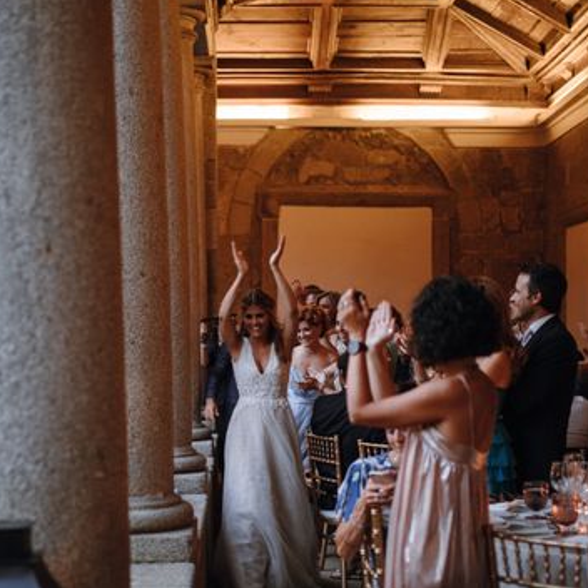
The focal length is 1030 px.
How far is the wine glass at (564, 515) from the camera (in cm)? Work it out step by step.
Opposite edges: (564, 492), (564, 533)
True size ~ 14.2 cm
Size in the image = 533 - 492 = 41 px
Depth = focal length * true size / size in the image = 1030 * 14.2 / 41 = 356.7 cm
